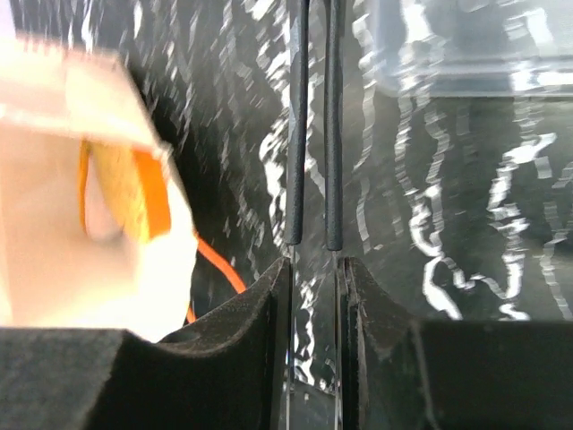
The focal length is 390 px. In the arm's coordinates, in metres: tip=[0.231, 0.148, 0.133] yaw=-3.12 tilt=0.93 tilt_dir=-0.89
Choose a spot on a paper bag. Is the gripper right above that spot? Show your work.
Paper bag: at (53, 112)
Where the gripper would land: (442, 218)
Error right in the image ≈ -0.252 m
Error up in the image ≈ 0.068 m
Image right, in the arm's axes = (cos(yaw), sin(yaw)) = (cos(-3.12), sin(-3.12)) = (-1.000, -0.022)
Image up, in the arm's axes = (-sin(yaw), cos(yaw)) = (0.022, -1.000)
Move = error right × image right + error up × image up = -0.252 × (-1.000, -0.022) + 0.068 × (0.022, -1.000) = (0.253, -0.062) m
Goal = tip + move = (0.231, 0.148) + (0.253, -0.062) = (0.484, 0.086) m
Distance to move = √(0.253² + (-0.062)²) = 0.260 m
Lined up (within 0.02 m)? 0.260 ≥ 0.02, so no
